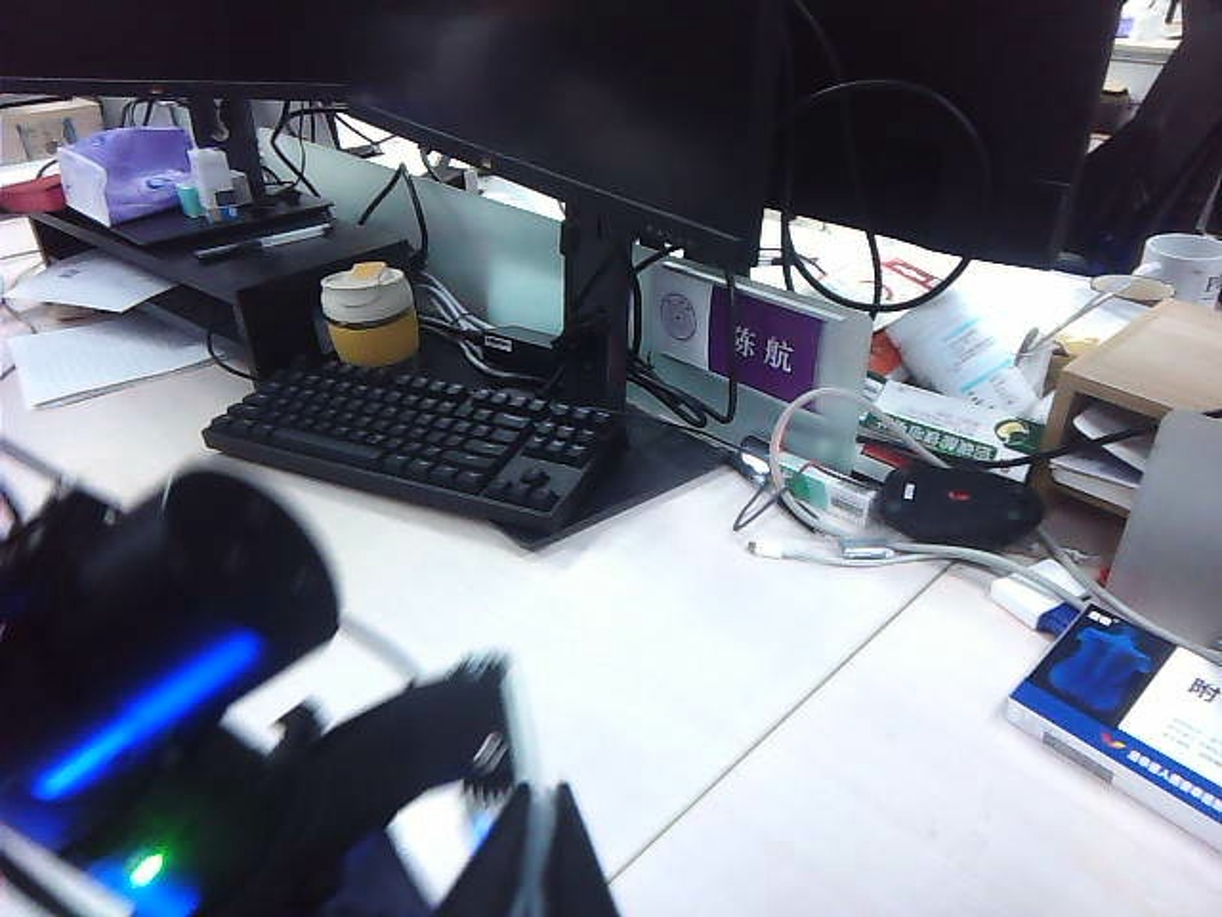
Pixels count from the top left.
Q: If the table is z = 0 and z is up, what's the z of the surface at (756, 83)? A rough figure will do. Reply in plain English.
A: It's 13 inches up.
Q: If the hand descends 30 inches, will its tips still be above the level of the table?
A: nope
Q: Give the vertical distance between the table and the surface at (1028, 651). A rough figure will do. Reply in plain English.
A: Its height is 0 inches.
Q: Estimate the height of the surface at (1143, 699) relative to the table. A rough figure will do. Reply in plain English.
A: Its height is 1 inch.
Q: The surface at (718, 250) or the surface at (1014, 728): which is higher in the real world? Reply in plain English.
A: It's the surface at (718, 250).
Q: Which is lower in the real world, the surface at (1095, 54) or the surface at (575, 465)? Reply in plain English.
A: It's the surface at (575, 465).
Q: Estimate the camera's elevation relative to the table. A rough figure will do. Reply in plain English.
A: The camera is at 16 inches.
